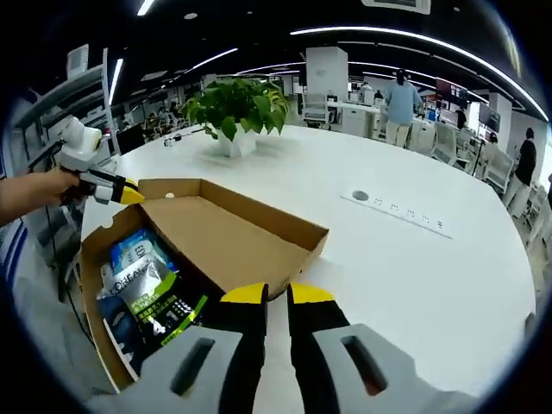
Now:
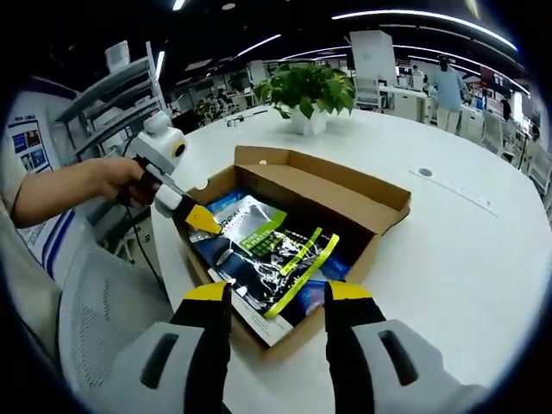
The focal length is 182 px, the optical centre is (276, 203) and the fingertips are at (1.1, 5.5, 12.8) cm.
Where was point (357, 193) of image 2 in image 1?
[265, 231]
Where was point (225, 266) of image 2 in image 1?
[118, 329]
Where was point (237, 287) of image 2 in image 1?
[125, 352]
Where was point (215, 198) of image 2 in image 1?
[121, 238]
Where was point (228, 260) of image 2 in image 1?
[121, 323]
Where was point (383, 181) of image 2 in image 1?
[297, 218]
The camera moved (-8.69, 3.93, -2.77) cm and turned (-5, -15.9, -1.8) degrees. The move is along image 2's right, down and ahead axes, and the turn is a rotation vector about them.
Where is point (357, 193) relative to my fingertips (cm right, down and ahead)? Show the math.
Match in image 1: (265, 231)
Lens distortion: too large to triangulate
Depth by eye ≈ 31.5 cm
Right of the camera ≈ 15.0 cm
Down from the camera ≈ -1.9 cm
From the fingertips = (right, down, depth) - fingertips = (15.0, -1.9, 31.5) - (1.1, 5.5, 12.8) = (13.9, -7.4, 18.7) cm
If I closed now, would that point be between the fingertips? no
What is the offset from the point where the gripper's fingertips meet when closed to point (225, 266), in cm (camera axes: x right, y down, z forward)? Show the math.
Match in image 1: (118, 329)
Lens distortion: too large to triangulate
Depth by eye ≈ 18.9 cm
Right of the camera ≈ -5.7 cm
Down from the camera ≈ 7.1 cm
From the fingertips = (right, down, depth) - fingertips = (-5.7, 7.1, 18.9) - (1.1, 5.5, 12.8) = (-6.8, 1.6, 6.1) cm
If I closed now, would that point be between the fingertips? no
